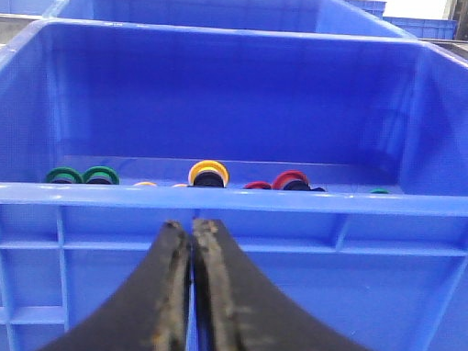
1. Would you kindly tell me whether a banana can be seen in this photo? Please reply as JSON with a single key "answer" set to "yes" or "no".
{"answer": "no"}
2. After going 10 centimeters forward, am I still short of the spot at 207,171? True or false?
true
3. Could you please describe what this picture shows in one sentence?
A blue plastic container holds several small round objects in green, yellow-orange, red and black, with dark, blurry gripper fingers in front of it.
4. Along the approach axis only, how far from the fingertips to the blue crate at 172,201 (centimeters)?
~8.4 centimeters
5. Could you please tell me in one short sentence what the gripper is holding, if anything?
The gripper doesn't appear to be holding anything.
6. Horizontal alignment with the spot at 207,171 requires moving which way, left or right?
right
